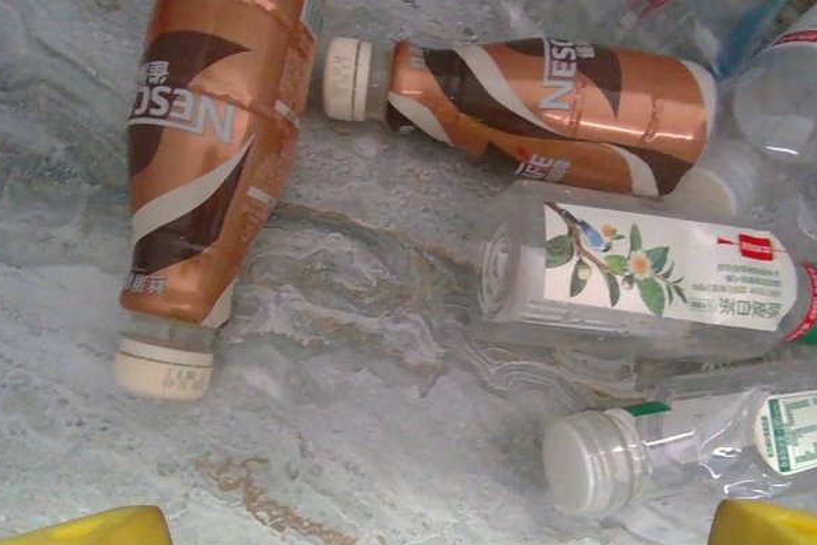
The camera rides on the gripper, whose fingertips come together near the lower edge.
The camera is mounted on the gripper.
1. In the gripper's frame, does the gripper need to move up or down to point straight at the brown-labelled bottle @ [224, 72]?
up
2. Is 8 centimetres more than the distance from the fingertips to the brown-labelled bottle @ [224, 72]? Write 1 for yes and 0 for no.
0
